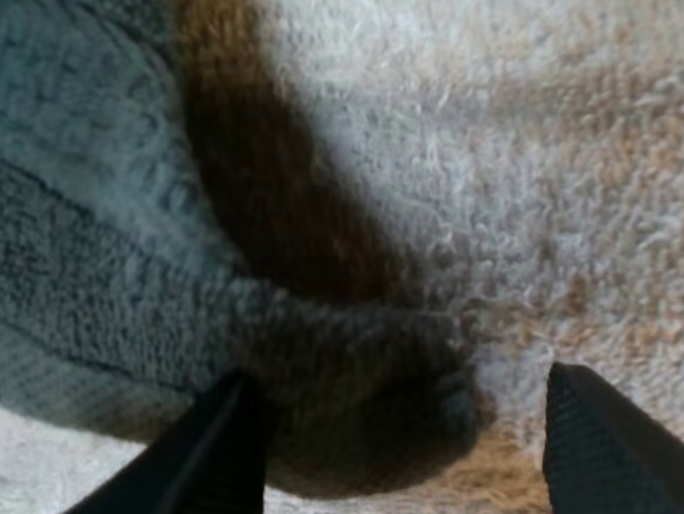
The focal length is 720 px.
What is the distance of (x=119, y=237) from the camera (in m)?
0.125

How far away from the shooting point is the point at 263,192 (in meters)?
0.141

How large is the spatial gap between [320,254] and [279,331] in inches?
0.89

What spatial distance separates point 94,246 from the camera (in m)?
0.125

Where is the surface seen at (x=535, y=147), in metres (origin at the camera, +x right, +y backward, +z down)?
(0.035, -0.129, -0.020)

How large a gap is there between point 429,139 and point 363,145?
0.041 feet

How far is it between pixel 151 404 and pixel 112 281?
2.3 centimetres

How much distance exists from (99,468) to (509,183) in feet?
0.356

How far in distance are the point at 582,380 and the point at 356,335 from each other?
0.038 m

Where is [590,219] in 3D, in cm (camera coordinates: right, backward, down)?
(4.5, -12.8, -0.7)

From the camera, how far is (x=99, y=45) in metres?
0.127

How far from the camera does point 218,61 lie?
0.138 m

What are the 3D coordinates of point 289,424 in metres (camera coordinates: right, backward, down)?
(-0.009, -0.127, 0.030)

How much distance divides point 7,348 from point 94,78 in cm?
5.1

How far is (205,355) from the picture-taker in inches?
4.83

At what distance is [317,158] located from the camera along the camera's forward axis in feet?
0.451

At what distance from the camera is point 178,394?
0.408ft

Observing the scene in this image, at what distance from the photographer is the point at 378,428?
0.445 ft
